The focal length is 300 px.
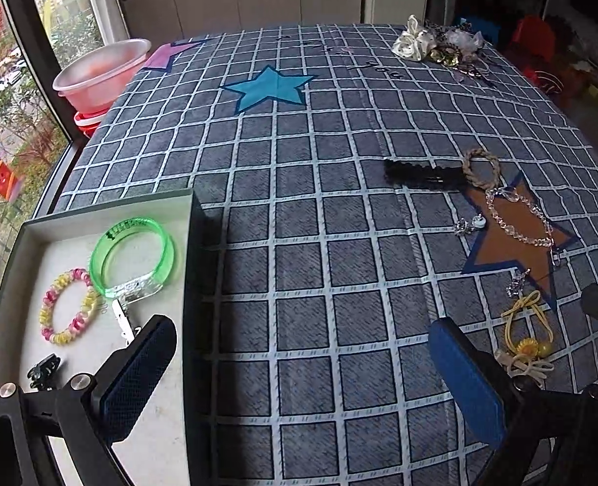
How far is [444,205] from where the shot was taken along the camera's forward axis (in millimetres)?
239

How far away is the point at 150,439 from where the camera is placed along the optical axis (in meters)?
0.148

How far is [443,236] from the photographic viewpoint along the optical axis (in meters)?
0.223

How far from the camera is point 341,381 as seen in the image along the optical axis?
0.172 m

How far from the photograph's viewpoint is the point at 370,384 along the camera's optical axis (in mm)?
170

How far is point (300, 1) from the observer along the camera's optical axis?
1.041 metres

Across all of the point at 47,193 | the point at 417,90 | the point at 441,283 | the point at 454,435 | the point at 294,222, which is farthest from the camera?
the point at 47,193

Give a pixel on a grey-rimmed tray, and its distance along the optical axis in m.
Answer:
(188, 270), 0.184 m

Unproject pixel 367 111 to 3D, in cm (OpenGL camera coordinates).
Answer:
(7.8, 14.9, -31.4)

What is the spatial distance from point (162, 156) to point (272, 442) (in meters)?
0.287

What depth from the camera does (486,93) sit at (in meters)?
0.347

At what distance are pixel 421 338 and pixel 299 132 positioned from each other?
0.746 ft

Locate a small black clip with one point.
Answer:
(43,370)

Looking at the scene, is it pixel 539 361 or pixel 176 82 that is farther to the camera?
pixel 176 82

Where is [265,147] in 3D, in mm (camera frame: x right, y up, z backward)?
(-34, 95, -289)

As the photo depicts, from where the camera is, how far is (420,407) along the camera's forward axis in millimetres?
158

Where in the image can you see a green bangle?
[132, 258]

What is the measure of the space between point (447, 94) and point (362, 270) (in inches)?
11.64

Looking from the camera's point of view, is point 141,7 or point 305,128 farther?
point 141,7

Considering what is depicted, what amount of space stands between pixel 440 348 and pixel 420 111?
0.307 meters
